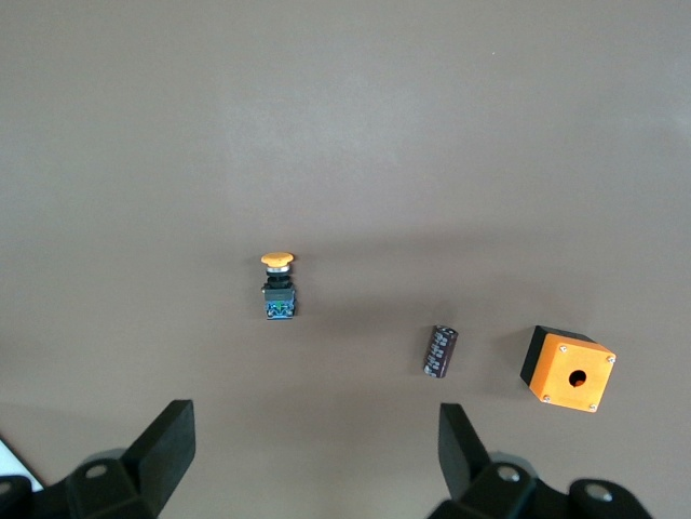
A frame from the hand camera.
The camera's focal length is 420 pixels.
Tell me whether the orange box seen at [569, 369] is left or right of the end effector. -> right
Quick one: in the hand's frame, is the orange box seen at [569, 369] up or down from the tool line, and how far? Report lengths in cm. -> down by 10.6
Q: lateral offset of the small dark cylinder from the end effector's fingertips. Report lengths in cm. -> right by 13.2
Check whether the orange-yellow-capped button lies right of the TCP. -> No.
